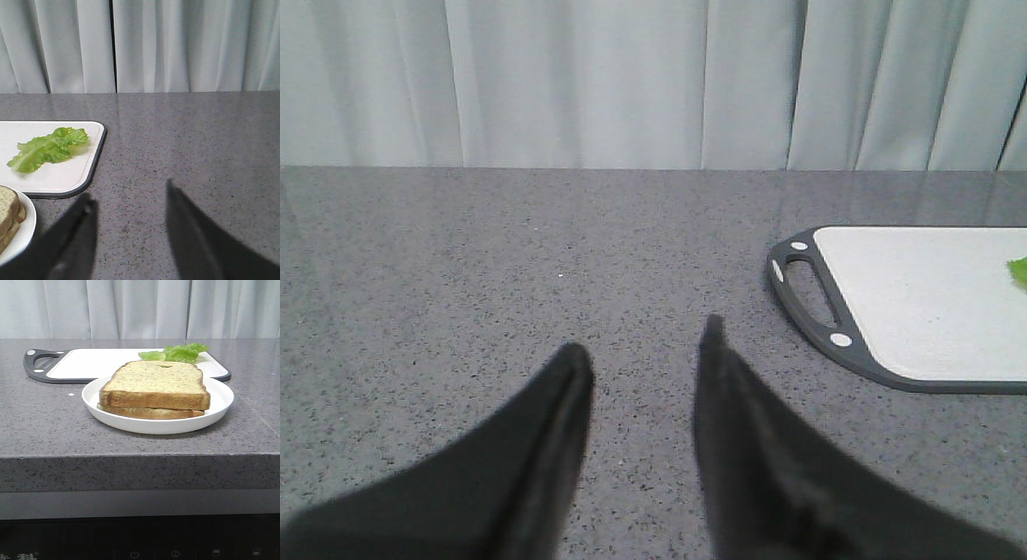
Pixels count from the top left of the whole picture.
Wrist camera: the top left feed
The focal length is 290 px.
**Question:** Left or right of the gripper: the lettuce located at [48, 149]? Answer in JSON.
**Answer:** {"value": "left"}

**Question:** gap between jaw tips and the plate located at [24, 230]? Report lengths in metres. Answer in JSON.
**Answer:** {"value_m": 0.304}

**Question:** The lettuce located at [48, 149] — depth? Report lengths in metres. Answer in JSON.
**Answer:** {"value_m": 0.529}

